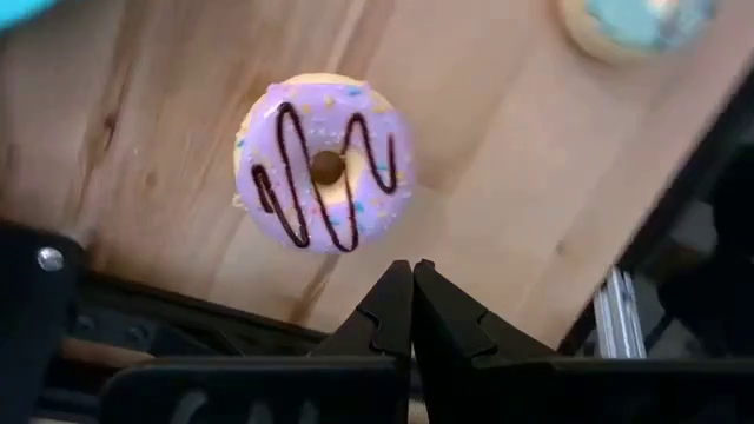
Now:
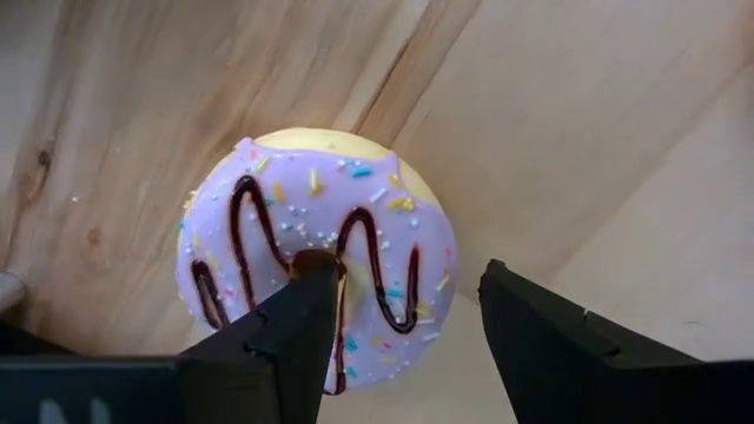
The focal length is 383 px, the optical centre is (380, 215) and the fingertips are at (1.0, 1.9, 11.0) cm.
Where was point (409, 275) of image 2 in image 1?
[389, 154]
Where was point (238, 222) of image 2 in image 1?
[282, 132]
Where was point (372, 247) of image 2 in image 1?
[366, 138]
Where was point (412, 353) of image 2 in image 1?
[396, 207]
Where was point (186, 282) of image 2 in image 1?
[247, 181]
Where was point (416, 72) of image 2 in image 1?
[369, 34]
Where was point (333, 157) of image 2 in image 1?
[336, 85]
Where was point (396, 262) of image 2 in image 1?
[380, 146]
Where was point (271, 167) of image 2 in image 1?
[300, 95]
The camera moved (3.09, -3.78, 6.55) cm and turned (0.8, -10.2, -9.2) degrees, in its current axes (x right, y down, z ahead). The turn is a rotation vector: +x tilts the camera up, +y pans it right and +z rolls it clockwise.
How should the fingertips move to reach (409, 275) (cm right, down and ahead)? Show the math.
In image 1: (389, 154)
Lens distortion: small
Without the rotation = (389, 154) rotated by (-0.8, 10.2, 9.2) degrees = (467, 166)
Parallax in y = 166 − 275 = -109 px
Pixels from centre = 166 − 215 = -49 px
Depth = (focal length × move down − pixels from centre × move ahead) ÷ parallax = (383 × (-3.78) − (-49) × 6.55) ÷ (-109) = (-1447.74 − (-320.95)) ÷ (-109) = -1126.79 ÷ (-109) = 10.3 cm
Right of the camera = (x − centre x) × depth ÷ focal length = (409 − 380) × 10.3 ÷ 383 = 0.8 cm
Down from the camera = (y − centre y) × depth ÷ focal length = (275 − 215) × 10.3 ÷ 383 = 1.6 cm
From the fingertips = (right, down, depth) − fingertips = (0.8, 1.6, 10.3) − (1.0, 1.9, 11.0) = (-0.2, -0.3, -0.7) cm
Is that point where the fingertips would close? yes
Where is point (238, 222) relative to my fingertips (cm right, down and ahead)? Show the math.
In image 1: (282, 132)
Lens distortion: small
Without the rotation = (282, 132) rotated by (-0.8, 10.2, 9.2) degrees = (366, 131)
Parallax in x = 366 − 238 = 128 px
Pixels from centre = 366 − 380 = -14 px
Depth = (focal length × move right − pixels from centre × move ahead) ÷ parallax = (383 × 3.09 − (-14) × 6.55) ÷ 128 = (1183.47 − (-91.7)) ÷ 128 = 1275.17 ÷ 128 = 10.0 cm
Right of the camera = (x − centre x) × depth ÷ focal length = (238 − 380) × 10.0 ÷ 383 = -3.7 cm
Down from the camera = (y − centre y) × depth ÷ focal length = (222 − 215) × 10.0 ÷ 383 = 0.2 cm
From the fingertips = (right, down, depth) − fingertips = (-3.7, 0.2, 10.0) − (1.0, 1.9, 11.0) = (-4.7, -1.7, -1.0) cm
Is that point where the fingertips would close? no
